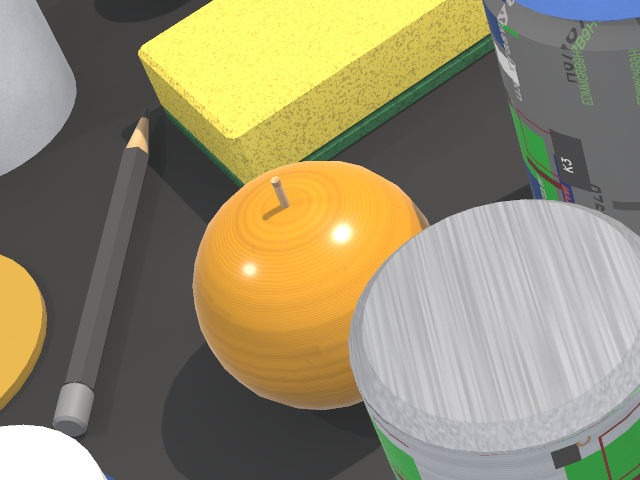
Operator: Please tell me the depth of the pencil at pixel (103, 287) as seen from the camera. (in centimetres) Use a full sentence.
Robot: Seen from the camera, the pencil at pixel (103, 287) lies at a depth of 52.4 cm.
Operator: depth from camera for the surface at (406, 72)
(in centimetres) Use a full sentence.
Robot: The z-distance from the camera to the surface at (406, 72) is 54.9 cm.
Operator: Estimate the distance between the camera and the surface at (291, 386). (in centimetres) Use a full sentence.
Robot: Looking through the camera, the surface at (291, 386) is about 44.3 cm away.
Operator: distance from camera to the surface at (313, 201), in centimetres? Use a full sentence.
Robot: The camera is separated from the surface at (313, 201) by 44.1 cm.
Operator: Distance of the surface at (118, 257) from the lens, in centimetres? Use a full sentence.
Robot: The camera's distance to the surface at (118, 257) comes out to 53.6 cm.
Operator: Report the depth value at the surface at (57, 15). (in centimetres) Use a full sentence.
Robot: The surface at (57, 15) has a depth from the camera of 65.6 cm.
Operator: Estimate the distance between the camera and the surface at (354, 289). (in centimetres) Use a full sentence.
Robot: The picture puts the surface at (354, 289) at a depth of 43.1 cm.
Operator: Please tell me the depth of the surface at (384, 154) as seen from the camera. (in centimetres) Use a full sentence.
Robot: The z-distance from the camera to the surface at (384, 154) is 54.5 cm.
